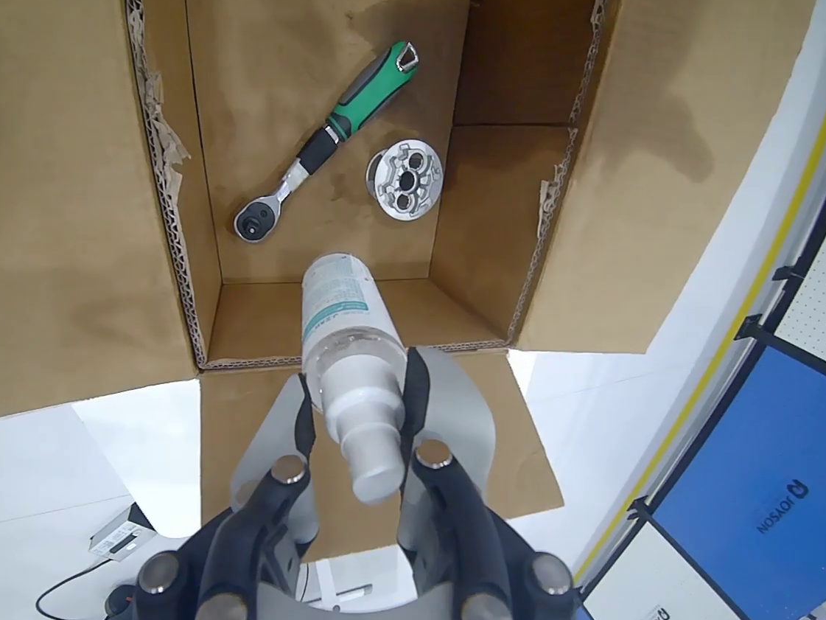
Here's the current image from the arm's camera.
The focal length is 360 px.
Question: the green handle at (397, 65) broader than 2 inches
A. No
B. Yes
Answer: A.

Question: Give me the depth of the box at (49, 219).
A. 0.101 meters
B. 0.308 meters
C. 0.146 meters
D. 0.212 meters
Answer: C.

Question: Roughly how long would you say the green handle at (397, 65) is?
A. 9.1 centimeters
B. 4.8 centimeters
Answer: A.

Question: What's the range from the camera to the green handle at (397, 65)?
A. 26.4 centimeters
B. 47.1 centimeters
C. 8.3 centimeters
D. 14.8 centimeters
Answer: A.

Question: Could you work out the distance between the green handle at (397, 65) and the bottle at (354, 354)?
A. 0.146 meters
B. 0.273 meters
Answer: B.

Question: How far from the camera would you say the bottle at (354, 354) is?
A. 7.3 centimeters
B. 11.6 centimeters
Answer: B.

